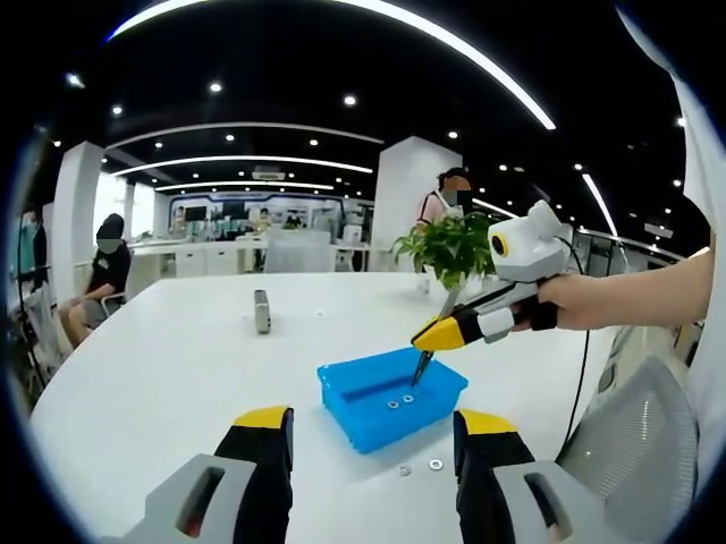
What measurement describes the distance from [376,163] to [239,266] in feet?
12.57

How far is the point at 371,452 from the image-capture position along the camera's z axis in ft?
0.73

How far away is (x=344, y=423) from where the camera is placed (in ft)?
0.78

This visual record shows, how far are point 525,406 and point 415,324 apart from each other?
1.193ft

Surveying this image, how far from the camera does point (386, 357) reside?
345 millimetres

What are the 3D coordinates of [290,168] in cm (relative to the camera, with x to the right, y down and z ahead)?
(-190.6, -281.5, 459.3)

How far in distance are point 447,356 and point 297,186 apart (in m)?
5.41

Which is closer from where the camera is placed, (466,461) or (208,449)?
(466,461)

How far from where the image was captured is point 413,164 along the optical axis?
9.695 ft

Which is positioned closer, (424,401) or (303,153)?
(424,401)

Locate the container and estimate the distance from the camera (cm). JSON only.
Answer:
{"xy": [374, 414], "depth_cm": 28.4}

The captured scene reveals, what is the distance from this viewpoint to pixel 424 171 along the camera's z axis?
3.04 meters

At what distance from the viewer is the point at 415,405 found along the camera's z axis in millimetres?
306

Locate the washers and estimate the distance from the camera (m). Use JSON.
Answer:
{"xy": [407, 398], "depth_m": 0.321}

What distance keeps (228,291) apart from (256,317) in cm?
37.4

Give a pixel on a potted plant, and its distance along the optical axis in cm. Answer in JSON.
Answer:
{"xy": [448, 251], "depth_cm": 73.1}

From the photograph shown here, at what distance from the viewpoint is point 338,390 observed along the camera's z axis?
0.31 m

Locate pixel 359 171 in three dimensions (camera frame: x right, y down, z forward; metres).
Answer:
(-0.389, -2.777, 4.932)

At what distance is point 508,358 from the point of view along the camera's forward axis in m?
0.46

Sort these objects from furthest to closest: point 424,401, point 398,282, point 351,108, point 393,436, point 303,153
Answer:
point 303,153
point 351,108
point 398,282
point 424,401
point 393,436
